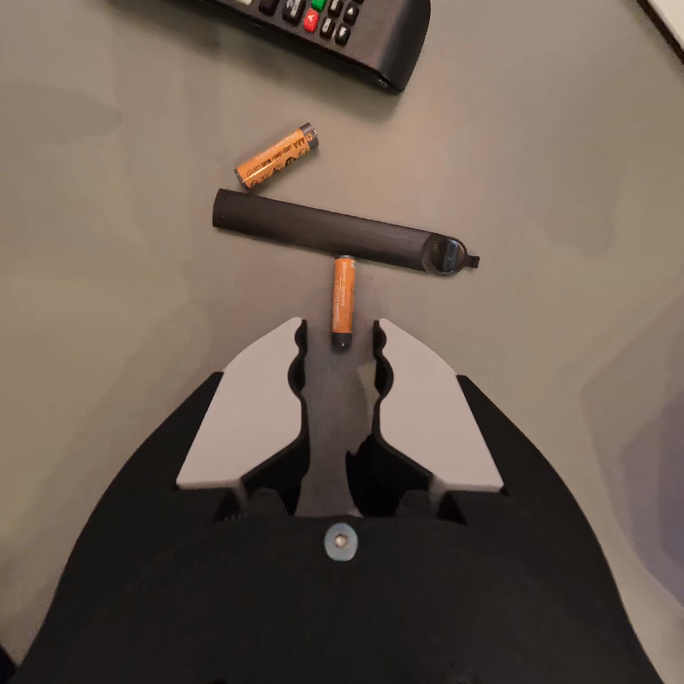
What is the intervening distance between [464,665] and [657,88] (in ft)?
0.77

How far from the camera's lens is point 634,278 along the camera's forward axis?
0.14m

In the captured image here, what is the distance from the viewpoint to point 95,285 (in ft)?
0.50

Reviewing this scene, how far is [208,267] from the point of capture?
0.15 meters

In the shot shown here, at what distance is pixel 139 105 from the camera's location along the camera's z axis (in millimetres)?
148

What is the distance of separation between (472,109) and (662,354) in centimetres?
15.4

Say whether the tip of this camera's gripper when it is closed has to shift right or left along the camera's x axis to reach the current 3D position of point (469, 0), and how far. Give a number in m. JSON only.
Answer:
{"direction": "right", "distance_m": 0.062}

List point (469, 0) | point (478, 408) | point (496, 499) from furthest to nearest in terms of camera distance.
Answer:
1. point (469, 0)
2. point (478, 408)
3. point (496, 499)

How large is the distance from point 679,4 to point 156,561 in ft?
0.91

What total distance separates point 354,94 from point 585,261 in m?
0.14

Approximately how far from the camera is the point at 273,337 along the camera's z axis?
0.364ft

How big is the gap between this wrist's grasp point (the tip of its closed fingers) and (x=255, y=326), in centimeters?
4.6

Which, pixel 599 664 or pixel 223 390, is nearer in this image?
pixel 599 664

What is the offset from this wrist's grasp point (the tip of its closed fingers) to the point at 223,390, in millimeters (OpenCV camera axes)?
(-35, 23, -58)

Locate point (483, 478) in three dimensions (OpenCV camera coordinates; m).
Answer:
(0.032, 0.030, 0.064)

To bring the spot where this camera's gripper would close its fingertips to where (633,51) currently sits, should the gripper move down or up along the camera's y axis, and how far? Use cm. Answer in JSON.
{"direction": "up", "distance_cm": 13.0}

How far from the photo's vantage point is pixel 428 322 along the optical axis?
0.485ft

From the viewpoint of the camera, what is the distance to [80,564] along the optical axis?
4.9 centimetres

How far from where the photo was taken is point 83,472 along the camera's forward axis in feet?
0.52

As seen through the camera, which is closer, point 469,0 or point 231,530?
point 231,530

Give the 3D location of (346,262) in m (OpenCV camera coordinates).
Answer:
(0.002, -0.039, 0.140)

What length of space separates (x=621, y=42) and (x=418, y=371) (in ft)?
0.63

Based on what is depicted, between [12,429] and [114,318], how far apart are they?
0.09m

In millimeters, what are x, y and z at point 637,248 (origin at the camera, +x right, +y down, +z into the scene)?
(146, -46, 142)

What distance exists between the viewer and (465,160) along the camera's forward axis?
143 millimetres

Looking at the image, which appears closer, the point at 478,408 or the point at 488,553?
the point at 488,553

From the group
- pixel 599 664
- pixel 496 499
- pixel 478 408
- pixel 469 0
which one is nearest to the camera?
pixel 599 664
